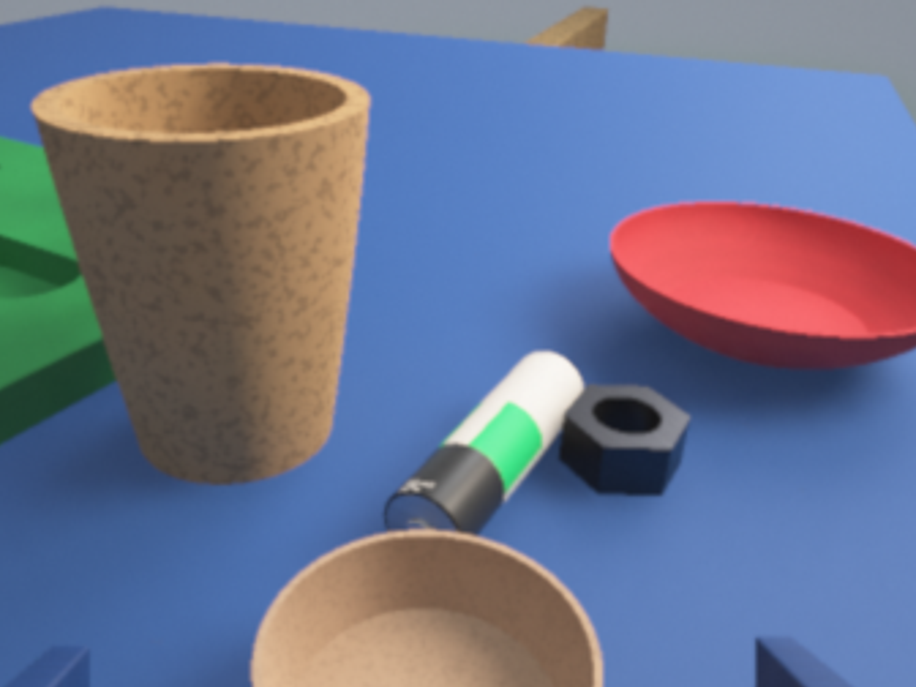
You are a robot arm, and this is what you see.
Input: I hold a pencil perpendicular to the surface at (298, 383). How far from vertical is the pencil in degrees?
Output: About 82 deg.
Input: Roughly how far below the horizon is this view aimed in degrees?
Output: About 29 deg.
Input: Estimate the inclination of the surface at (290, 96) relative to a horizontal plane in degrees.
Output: About 85 deg.
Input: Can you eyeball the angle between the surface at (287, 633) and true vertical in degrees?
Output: About 11 deg.
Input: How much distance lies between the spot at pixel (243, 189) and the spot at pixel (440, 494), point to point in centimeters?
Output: About 6.8 cm.
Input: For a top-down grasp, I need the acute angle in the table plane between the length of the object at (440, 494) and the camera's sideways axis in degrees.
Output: About 62 deg.
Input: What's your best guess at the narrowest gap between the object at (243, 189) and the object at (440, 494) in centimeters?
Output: About 3.0 cm.
